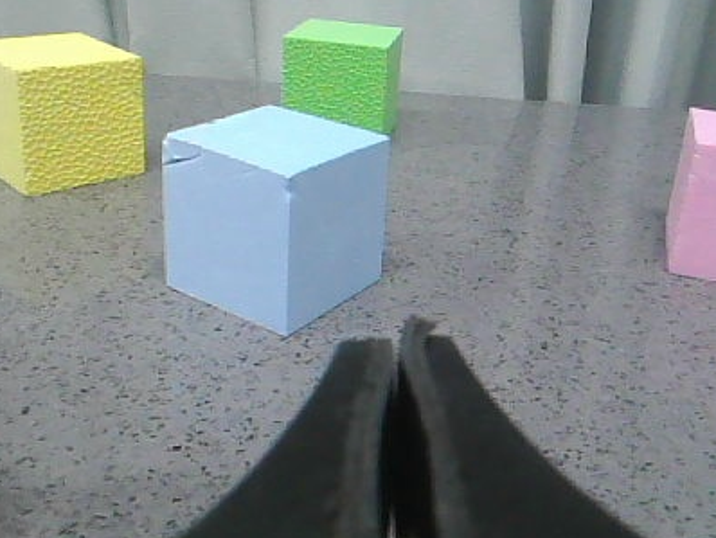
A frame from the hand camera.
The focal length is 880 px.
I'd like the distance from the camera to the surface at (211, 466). about 249 millimeters
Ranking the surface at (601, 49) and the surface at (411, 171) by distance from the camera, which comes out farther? the surface at (601, 49)
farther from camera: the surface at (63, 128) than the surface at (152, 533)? yes
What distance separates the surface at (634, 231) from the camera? about 416 millimeters
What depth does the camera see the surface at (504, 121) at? about 574 millimeters
